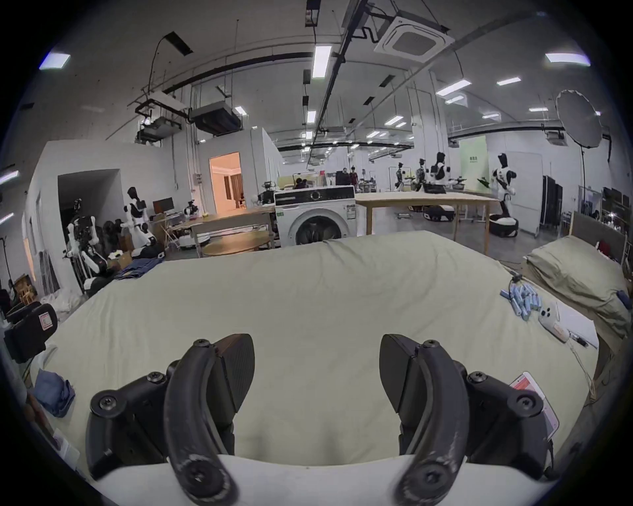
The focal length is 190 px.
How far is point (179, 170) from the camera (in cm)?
448.2
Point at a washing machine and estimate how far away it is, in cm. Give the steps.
Location: (311, 215)
Edges: (276, 219), (356, 210)
Span in the image = √((356 − 276)² + (219 − 210)²) = 81 px
Physical span ≈ 57.9 cm
Depth = focal length × physical span ÷ span in the image = 190 × 57.9 ÷ 81 = 135.8 cm
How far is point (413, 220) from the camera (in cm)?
381.7
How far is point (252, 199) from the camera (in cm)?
260.1
